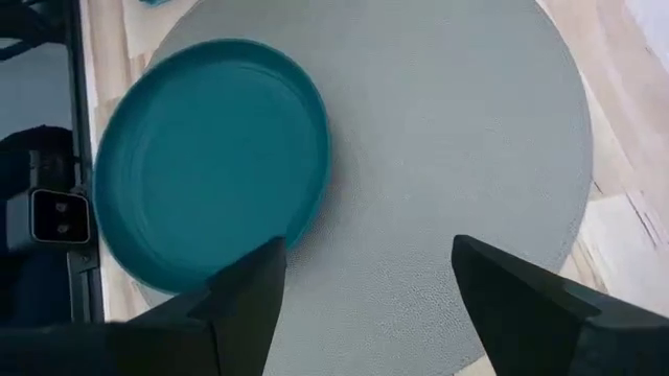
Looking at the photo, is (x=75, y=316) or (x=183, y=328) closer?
(x=183, y=328)

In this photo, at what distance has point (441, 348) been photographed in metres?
0.219

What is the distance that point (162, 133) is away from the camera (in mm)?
289

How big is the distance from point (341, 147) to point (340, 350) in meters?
0.147

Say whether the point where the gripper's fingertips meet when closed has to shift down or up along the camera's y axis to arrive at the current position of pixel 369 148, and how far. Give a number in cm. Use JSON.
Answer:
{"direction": "up", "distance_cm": 5.0}

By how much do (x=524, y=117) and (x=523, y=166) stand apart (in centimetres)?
3.6

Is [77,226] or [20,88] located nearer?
[77,226]

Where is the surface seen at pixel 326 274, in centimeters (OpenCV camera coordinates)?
(-0.7, 6.1, 24.6)

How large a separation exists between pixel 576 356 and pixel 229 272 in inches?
2.78

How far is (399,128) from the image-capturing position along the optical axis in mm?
256

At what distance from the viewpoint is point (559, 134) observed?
22.9 cm

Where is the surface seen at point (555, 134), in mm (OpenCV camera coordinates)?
(149, -39, 230)

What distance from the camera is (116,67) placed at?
1.116 feet

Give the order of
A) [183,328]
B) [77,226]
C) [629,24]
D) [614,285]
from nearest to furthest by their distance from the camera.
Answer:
[183,328]
[614,285]
[629,24]
[77,226]

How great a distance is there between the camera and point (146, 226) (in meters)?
0.275

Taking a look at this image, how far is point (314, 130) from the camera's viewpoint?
25.7 cm

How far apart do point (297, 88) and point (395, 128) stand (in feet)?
0.269

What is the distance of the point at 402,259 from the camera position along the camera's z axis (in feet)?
0.775

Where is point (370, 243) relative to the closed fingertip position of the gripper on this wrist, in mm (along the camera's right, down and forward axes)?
(14, 20, 134)

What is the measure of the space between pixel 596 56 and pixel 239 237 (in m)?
0.286

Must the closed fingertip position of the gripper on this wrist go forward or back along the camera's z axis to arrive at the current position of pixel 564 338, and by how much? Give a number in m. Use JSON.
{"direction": "back", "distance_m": 0.048}

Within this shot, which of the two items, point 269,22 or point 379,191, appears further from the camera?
point 269,22

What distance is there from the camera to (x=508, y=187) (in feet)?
0.754

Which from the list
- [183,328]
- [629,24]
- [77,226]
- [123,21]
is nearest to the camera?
[183,328]

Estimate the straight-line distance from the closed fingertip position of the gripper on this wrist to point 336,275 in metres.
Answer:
0.142

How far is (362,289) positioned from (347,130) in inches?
4.74

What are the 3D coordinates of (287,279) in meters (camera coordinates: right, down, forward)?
(-0.036, 0.066, 0.252)
